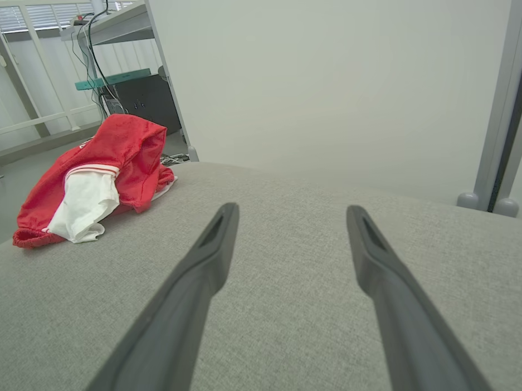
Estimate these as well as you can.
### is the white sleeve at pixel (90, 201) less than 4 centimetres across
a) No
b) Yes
a) No

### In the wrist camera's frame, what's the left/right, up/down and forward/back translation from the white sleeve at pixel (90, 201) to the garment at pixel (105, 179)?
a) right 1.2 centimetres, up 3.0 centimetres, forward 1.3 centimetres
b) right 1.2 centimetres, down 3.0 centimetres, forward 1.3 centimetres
a) right 1.2 centimetres, up 3.0 centimetres, forward 1.3 centimetres

